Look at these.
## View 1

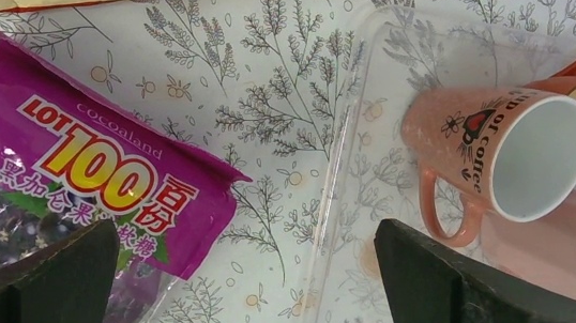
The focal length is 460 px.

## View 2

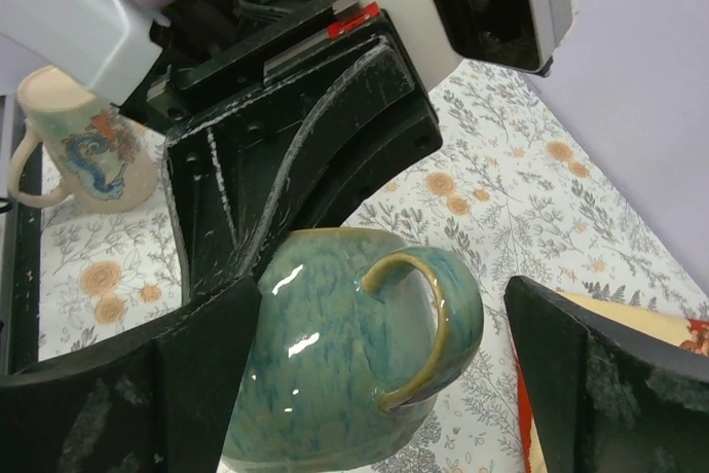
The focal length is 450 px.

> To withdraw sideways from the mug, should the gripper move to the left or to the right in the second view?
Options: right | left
right
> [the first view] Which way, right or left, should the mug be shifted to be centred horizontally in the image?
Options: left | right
left
